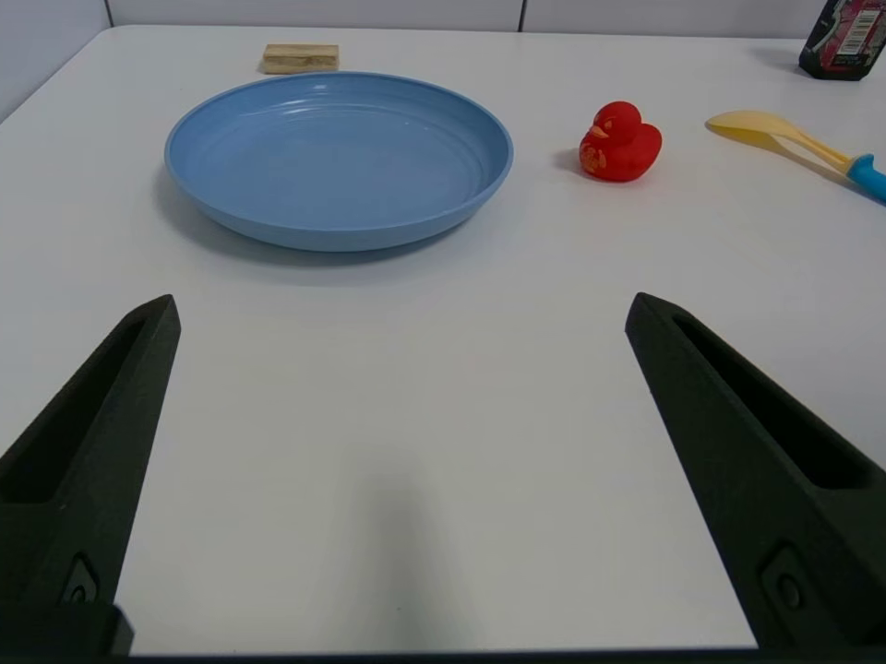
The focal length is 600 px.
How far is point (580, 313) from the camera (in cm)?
27.7
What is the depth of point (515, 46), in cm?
55.8
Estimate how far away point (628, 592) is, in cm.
18.0
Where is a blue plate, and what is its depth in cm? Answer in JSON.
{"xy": [338, 156], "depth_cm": 37.5}
